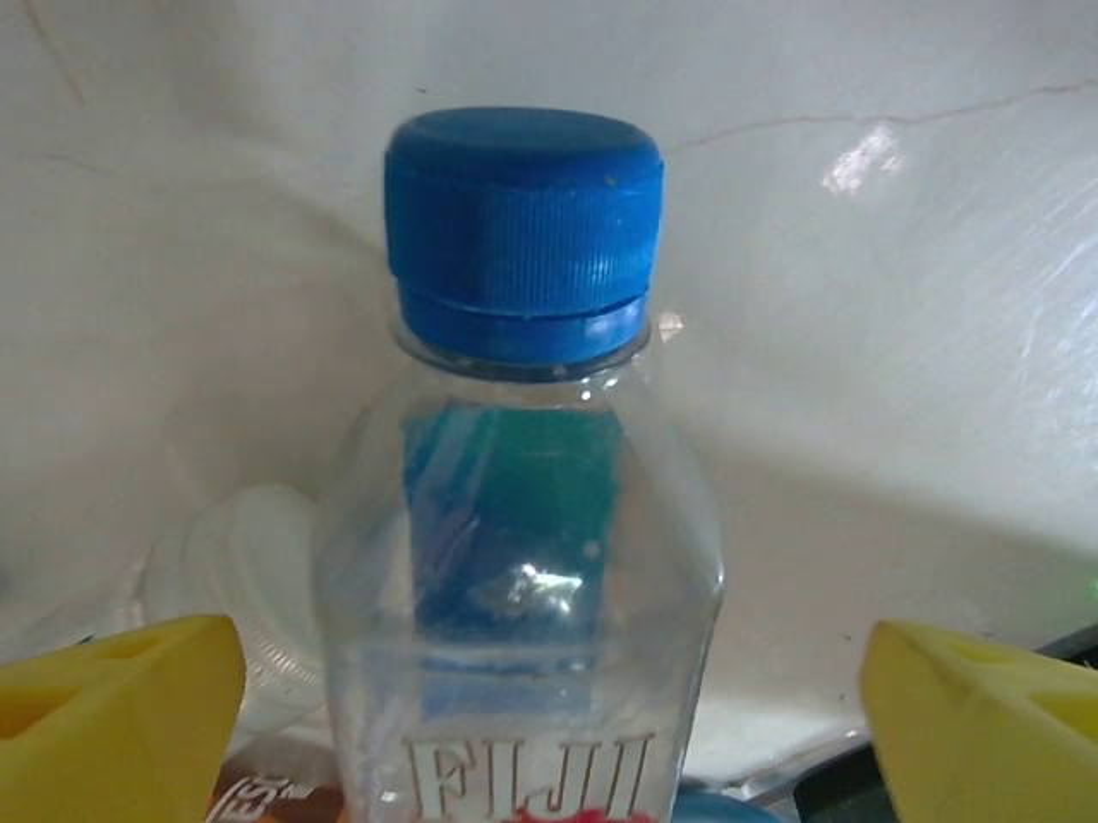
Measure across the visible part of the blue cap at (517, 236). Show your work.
Real span: about 2.7 cm
Endpoints: (388, 236), (657, 236)
Span in the image = 657 - 388 = 269 px
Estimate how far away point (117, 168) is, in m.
0.100
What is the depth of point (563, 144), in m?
0.063
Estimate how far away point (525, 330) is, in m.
0.067
